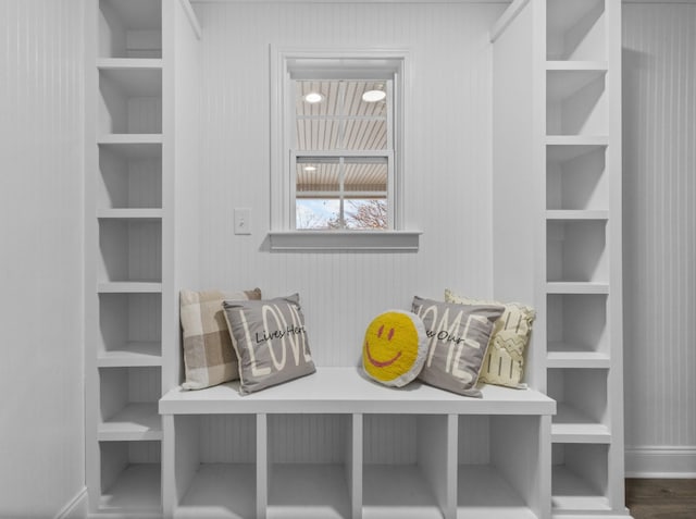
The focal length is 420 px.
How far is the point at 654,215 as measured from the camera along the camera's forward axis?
216 centimetres

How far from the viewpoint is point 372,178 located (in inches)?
88.4

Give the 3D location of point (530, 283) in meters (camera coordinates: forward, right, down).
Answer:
(1.82, 0.78, 0.10)

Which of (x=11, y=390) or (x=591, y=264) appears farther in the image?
(x=591, y=264)

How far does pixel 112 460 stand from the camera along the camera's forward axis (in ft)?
6.26

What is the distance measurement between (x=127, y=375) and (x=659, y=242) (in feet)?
9.02

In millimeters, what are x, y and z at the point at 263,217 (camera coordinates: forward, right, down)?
(2139, -424, -214)

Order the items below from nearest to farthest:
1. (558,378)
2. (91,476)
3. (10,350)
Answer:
(10,350) < (91,476) < (558,378)

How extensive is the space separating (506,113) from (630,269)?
102cm

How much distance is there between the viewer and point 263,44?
2.12 m

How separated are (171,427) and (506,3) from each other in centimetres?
249

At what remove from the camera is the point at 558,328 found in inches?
84.7

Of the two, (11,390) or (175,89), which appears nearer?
(11,390)

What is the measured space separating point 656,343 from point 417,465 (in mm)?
1365

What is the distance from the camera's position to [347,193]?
2.24 meters

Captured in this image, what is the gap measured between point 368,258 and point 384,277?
0.42 feet

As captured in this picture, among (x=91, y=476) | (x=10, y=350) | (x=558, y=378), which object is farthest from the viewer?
(x=558, y=378)

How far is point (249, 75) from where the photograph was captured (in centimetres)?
212

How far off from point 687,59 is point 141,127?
2787 millimetres

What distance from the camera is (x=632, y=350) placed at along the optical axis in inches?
85.3

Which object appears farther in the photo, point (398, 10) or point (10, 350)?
point (398, 10)

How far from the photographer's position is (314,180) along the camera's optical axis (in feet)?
7.34

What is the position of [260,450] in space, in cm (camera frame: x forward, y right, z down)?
(163, -34, 73)
